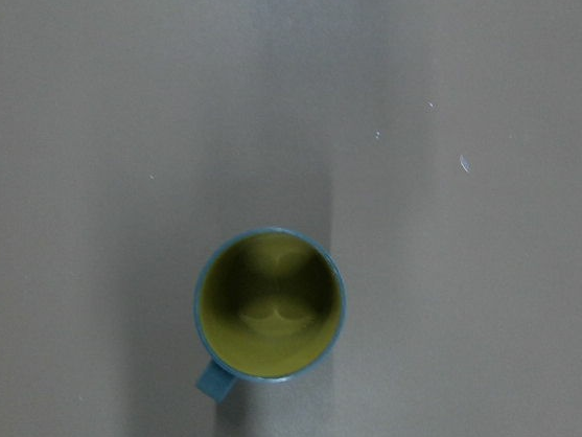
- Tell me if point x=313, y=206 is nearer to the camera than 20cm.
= No
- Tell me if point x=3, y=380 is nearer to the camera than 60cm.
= Yes
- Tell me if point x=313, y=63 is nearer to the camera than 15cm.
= No
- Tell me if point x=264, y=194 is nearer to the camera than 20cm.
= No
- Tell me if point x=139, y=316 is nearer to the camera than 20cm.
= No
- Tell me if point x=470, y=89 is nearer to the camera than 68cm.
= Yes
